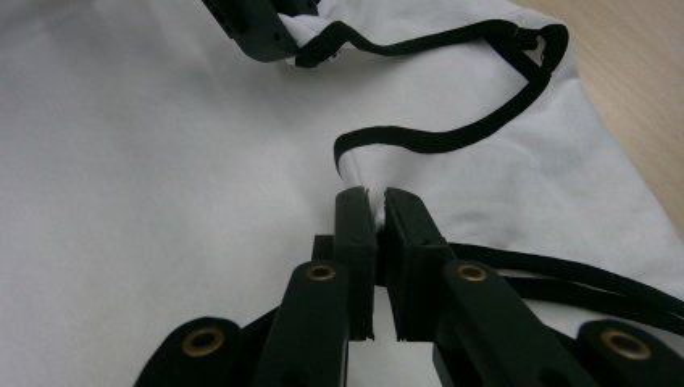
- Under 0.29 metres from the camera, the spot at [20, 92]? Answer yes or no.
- Yes
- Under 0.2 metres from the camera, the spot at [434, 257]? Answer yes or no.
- Yes
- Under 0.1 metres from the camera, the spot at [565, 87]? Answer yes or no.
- No
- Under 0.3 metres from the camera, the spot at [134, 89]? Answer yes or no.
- Yes
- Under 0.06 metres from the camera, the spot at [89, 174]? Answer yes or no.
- No
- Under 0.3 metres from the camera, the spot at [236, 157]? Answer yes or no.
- Yes
